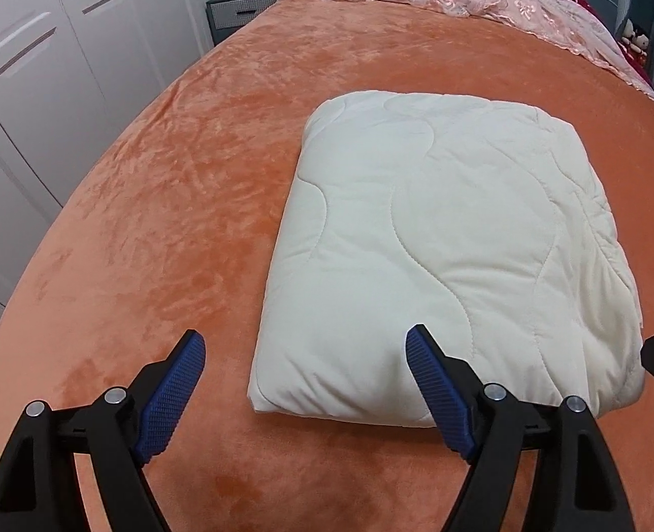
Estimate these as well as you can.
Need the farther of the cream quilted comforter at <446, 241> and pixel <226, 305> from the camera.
pixel <226, 305>
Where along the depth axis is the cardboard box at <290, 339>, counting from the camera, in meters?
not in view
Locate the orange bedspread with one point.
<182, 200>
